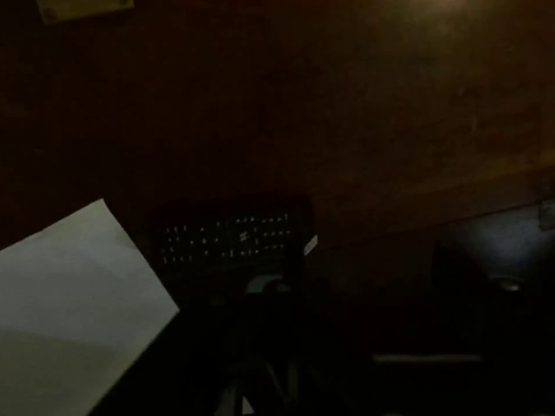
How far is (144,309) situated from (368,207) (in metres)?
0.266

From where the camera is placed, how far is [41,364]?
1.597ft

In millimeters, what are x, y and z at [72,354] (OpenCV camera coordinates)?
(-229, 164, 484)

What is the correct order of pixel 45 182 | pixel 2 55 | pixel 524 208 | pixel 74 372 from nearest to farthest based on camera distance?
1. pixel 2 55
2. pixel 45 182
3. pixel 524 208
4. pixel 74 372

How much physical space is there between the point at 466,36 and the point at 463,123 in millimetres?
80

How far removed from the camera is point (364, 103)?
1.331 feet

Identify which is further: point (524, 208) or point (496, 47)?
point (524, 208)

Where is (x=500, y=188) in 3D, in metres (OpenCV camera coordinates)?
(0.236, -0.021, 0.440)

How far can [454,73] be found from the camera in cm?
39.9

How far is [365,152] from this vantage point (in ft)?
1.382

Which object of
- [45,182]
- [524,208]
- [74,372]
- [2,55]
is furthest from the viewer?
[74,372]

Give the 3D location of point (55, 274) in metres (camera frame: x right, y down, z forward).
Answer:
(-0.231, 0.069, 0.452)

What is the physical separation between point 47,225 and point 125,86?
0.164 meters

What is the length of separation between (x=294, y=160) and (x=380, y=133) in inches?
3.49

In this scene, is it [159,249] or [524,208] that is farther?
[524,208]

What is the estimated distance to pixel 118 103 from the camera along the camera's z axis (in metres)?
0.399

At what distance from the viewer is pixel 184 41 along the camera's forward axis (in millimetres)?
383

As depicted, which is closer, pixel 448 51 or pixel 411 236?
pixel 448 51

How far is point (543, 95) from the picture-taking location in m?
0.409

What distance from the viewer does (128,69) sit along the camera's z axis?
1.279 feet

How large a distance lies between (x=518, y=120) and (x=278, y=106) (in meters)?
0.241

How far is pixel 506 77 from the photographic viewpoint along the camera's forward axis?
402 mm
